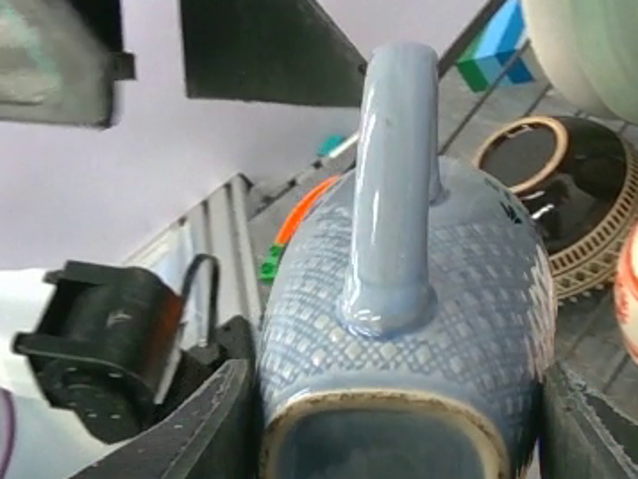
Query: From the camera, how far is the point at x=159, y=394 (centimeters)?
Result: 45.7
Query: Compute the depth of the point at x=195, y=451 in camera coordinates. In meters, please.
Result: 0.099
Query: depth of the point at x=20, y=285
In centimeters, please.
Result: 46.2
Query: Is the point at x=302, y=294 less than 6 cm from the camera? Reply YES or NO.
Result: NO
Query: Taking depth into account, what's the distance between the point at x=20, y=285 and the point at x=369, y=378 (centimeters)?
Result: 38.5
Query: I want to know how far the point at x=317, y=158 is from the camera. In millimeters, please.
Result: 783
